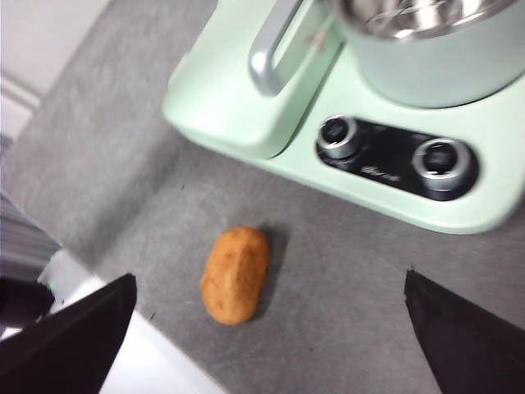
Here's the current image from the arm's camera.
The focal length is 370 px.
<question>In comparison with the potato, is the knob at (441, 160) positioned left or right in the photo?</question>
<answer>right</answer>
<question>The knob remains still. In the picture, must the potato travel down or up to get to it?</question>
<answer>up</answer>
